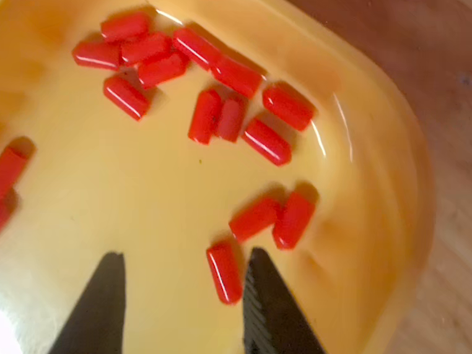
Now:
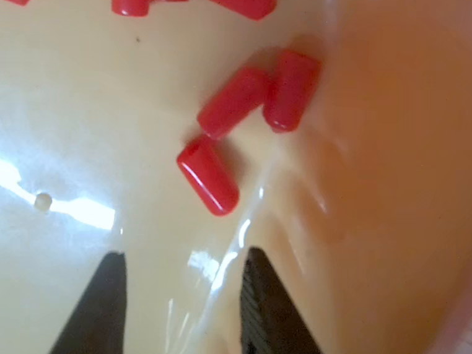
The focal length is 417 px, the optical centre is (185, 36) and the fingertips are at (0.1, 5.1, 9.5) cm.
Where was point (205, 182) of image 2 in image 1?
[222, 275]
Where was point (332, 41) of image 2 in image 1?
[322, 191]
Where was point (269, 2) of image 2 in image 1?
[286, 155]
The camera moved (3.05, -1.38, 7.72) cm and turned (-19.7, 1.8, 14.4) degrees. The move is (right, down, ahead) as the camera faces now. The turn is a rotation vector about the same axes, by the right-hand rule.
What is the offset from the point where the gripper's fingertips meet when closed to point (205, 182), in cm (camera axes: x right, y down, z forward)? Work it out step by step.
In image 1: (222, 275)
Lens distortion: small, but non-square pixels can throw off triangulation
Estimated depth ≈ 13.2 cm
Right of the camera ≈ 0.6 cm
Down from the camera ≈ 4.3 cm
Offset = (right, down, depth) - fingertips = (0.6, 4.3, 13.2) - (0.1, 5.1, 9.5) = (0.5, -0.8, 3.7) cm
Would the fingertips close on that exact spot? no
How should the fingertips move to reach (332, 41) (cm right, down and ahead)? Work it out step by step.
In image 1: (322, 191)
Lens distortion: small, but non-square pixels can throw off triangulation
Estimated depth ≈ 12.6 cm
Right of the camera = (x - centre x) × depth / focal length = (332 - 185) × 12.6 / 417 = 4.4 cm
Down from the camera = (y - centre y) × depth / focal length = (41 - 36) × 12.6 / 417 = 0.2 cm
Offset = (right, down, depth) - fingertips = (4.4, 0.2, 12.6) - (0.1, 5.1, 9.5) = (4.3, -4.9, 3.1) cm
Would the fingertips close on that exact spot? no
